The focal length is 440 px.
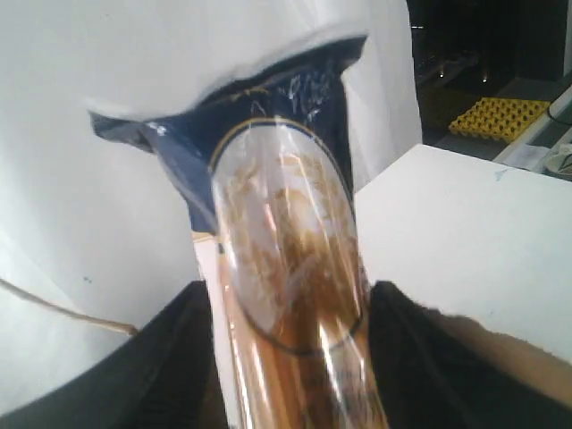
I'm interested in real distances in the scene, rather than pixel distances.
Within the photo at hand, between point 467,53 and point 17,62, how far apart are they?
114.65 inches

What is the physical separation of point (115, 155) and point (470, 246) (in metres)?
0.45

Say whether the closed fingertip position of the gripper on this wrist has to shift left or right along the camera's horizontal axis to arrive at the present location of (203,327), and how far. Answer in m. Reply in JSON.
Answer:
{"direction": "left", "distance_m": 0.021}

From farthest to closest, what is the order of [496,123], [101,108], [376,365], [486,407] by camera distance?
1. [496,123]
2. [101,108]
3. [376,365]
4. [486,407]

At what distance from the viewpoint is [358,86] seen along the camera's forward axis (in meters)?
0.72

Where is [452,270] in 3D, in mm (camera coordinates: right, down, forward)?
(208, 94, 547)

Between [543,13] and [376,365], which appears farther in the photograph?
[543,13]

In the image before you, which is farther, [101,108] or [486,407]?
[101,108]

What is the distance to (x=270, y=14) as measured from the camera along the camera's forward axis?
1.916 ft

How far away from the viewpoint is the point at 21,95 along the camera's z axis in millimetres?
429

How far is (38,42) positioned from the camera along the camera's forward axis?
42.6 centimetres

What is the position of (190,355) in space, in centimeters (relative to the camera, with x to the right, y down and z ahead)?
(-2.0, 3.5, 9.6)

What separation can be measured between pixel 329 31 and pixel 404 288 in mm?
377

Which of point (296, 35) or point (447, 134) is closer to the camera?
point (296, 35)

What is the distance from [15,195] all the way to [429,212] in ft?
1.73

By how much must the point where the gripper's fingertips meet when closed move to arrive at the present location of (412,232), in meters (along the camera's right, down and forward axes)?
(0.180, 0.022, 0.506)

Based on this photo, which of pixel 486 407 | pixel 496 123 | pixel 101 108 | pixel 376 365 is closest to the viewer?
pixel 486 407

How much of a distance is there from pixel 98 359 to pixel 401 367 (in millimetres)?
580

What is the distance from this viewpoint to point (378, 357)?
10.8 centimetres

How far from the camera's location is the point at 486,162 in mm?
717

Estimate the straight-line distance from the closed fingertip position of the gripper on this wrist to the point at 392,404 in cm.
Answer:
3.4

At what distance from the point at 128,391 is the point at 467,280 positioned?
52.5cm

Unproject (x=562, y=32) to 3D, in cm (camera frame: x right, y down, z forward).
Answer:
(141.5, -82.6, 226.0)

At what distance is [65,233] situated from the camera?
0.49 metres

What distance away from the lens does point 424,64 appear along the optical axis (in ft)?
9.88

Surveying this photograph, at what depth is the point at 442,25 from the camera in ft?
9.40

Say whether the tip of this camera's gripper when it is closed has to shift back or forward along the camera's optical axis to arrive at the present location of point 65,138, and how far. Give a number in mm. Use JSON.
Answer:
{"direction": "forward", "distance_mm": 346}
